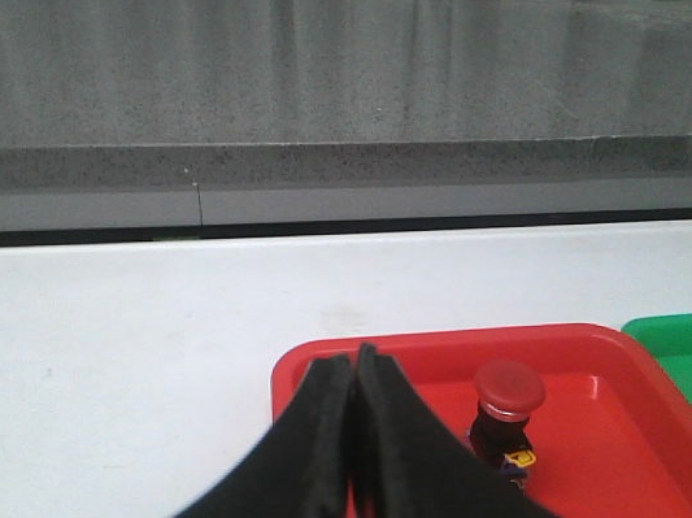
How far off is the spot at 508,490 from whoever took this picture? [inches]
Roughly 2.9 in
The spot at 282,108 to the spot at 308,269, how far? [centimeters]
Roughly 18.3 cm
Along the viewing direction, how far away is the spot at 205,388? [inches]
Roughly 18.0 in
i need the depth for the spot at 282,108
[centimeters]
Roughly 65.9 cm
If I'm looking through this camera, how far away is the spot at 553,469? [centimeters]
Roughly 40.3 cm
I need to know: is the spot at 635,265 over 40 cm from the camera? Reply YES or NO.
YES
